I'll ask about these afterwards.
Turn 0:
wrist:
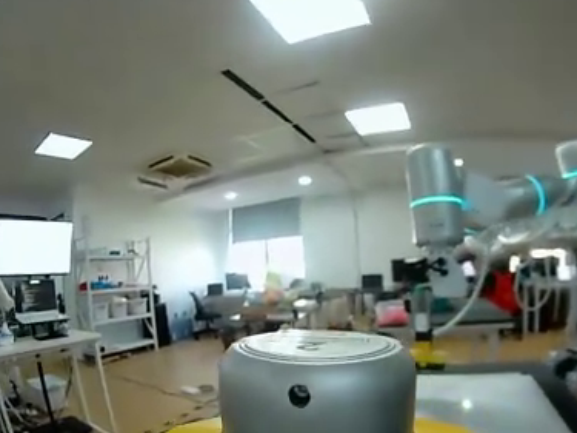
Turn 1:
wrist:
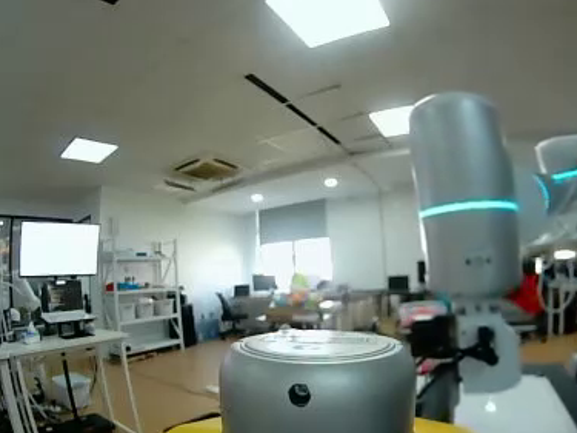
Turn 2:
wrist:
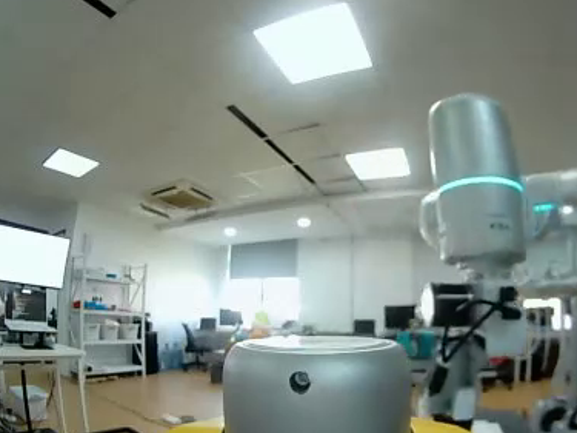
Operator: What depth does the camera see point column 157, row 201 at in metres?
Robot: About 4.55 m.
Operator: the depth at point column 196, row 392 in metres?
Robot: About 3.63 m.
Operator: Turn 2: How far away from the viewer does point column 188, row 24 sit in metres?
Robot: About 1.72 m.
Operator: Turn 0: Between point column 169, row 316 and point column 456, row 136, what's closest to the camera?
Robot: Point column 456, row 136.
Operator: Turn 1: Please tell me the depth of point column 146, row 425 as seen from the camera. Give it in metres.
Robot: About 1.92 m.
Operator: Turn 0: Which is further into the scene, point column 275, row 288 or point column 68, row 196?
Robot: Point column 68, row 196.
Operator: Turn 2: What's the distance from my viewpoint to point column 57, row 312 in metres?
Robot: About 3.99 m.
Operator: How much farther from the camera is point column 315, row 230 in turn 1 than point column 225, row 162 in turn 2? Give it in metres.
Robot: 2.23 m.
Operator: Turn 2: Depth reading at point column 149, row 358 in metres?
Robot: About 4.65 m.
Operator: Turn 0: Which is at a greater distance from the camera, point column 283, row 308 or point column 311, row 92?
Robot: Point column 311, row 92.
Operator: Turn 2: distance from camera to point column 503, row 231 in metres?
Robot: About 0.26 m.
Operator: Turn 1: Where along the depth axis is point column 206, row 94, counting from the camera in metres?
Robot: About 2.71 m.
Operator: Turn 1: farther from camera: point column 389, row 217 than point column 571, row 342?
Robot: Yes.
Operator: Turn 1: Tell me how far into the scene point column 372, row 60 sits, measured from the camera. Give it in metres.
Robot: About 2.32 m.
